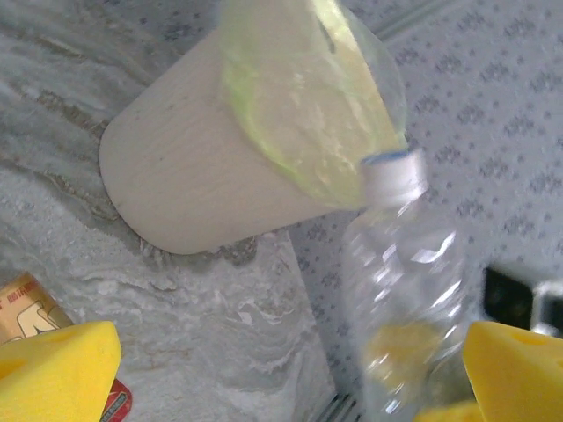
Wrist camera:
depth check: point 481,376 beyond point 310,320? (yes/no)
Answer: No
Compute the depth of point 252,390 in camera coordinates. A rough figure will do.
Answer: 20 inches
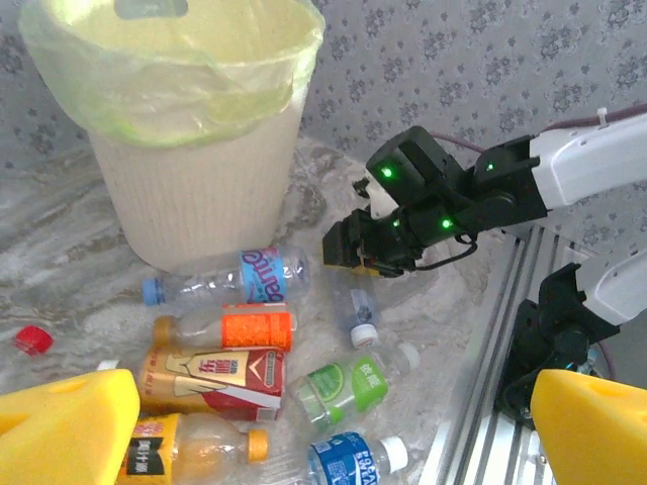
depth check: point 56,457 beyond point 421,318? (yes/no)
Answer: No
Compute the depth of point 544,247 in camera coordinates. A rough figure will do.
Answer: 28 inches
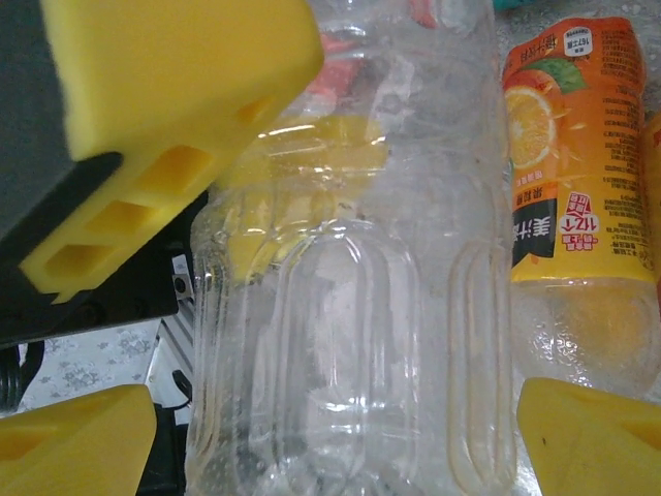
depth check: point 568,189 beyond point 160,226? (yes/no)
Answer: Yes
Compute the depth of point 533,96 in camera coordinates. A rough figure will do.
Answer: 7 inches
